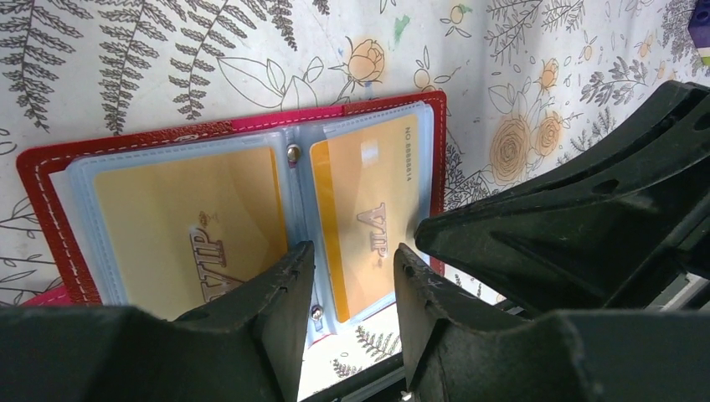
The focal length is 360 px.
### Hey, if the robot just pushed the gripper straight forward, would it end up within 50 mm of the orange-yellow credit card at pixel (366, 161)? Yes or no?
Yes.

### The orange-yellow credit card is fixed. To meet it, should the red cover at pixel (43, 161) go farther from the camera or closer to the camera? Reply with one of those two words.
farther

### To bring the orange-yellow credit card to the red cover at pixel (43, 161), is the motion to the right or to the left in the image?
left

